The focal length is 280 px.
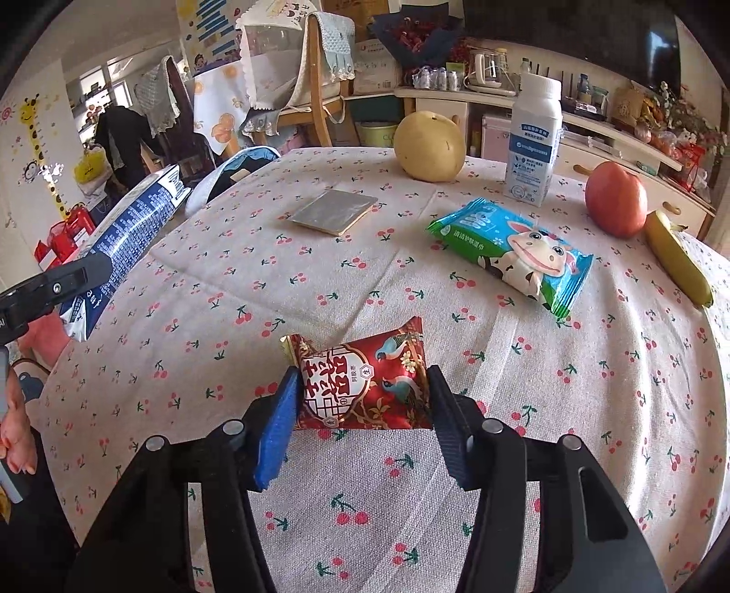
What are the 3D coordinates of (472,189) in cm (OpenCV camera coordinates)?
(11.1, -11.9, 26.5)

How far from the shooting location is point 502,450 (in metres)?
0.062

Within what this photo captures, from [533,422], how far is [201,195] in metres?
0.501

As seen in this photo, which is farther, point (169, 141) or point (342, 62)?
point (169, 141)

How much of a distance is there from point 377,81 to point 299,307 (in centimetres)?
146.3

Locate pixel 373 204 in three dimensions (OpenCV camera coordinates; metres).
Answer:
(0.006, -0.093, 0.256)

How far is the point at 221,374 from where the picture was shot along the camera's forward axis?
150 millimetres

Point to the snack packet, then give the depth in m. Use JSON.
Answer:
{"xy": [365, 388], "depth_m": 0.105}

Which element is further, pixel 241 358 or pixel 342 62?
pixel 342 62

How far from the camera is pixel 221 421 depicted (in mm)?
129

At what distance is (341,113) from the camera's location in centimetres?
124.4

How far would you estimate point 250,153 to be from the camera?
442 mm

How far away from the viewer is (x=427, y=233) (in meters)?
0.218

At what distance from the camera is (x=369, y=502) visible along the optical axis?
0.323ft

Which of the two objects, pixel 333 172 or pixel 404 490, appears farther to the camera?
pixel 333 172

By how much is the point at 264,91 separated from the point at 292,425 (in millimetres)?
1406

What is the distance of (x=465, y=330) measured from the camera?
153 mm

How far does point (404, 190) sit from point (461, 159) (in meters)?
0.071
